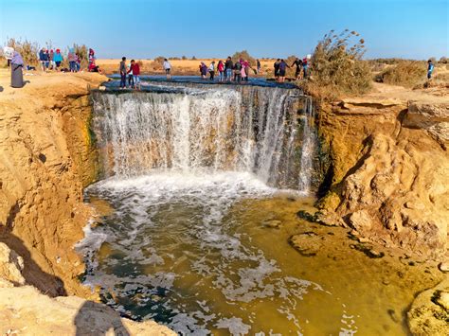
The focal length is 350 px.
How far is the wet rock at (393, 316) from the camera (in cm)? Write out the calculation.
Opposite edges: (388, 309), (398, 322)
Physical size ≈ 32.4 cm
Size in pixels = √((398 − 388)² + (322 − 309)²) = 16 px
Distance = focal length × physical size / size in pixels = 350 × 32.4 / 16 = 708.8 cm
